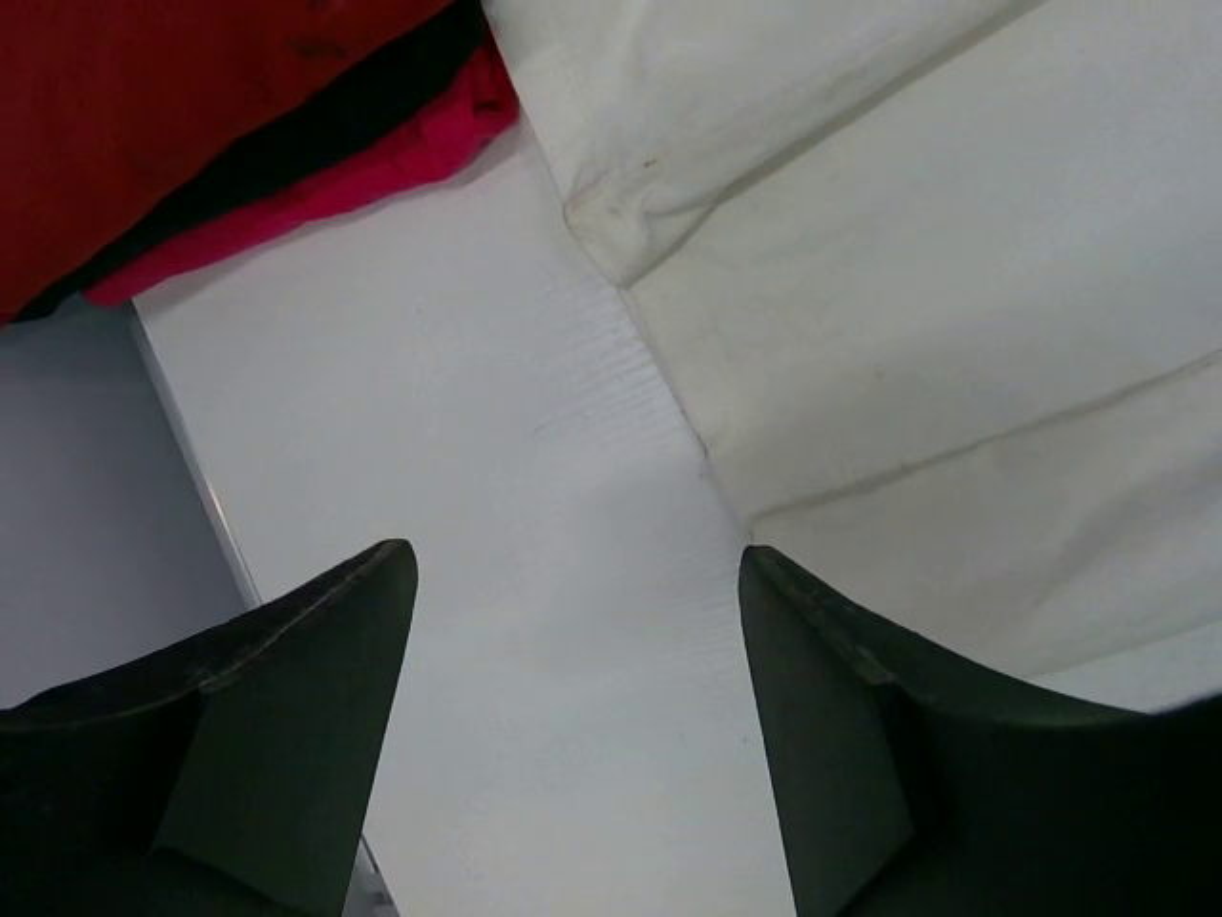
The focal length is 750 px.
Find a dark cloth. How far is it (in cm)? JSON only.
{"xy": [405, 75], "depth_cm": 23.0}
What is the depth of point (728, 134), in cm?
24.3
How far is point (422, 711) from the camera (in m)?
0.34
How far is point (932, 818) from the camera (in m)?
0.07
